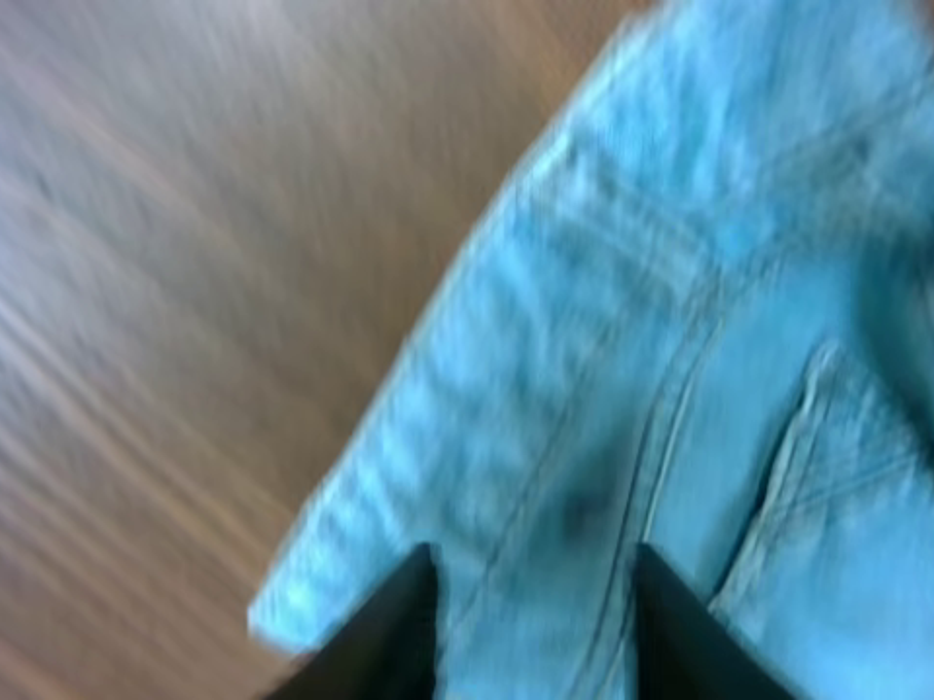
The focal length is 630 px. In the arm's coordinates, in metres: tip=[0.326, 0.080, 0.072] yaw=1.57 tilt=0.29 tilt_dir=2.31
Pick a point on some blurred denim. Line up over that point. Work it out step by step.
Blurred denim: pixel (792, 329)
Spot straight below the gripper: (470, 395)
Offset right in the picture ≈ 0.096 m
Offset up in the picture ≈ 0.016 m
Picture right, in the arm's axes = (cos(yaw), sin(yaw)) = (cos(1.57), sin(1.57)) = (0.001, 1.000)
Picture up, in the arm's axes = (-sin(yaw), cos(yaw)) = (-1.000, 0.001)
Move = offset right × picture right + offset up × picture up = 0.096 × (0.001, 1.000) + 0.016 × (-1.000, 0.001) = (-0.016, 0.096) m
New position = tip + move = (0.326, 0.080) + (-0.016, 0.096) = (0.310, 0.176) m
Length of the move = √((-0.016)² + 0.096²) = 0.097 m
Already lined up (within 0.02 m)? 0.097 ≥ 0.02, so no
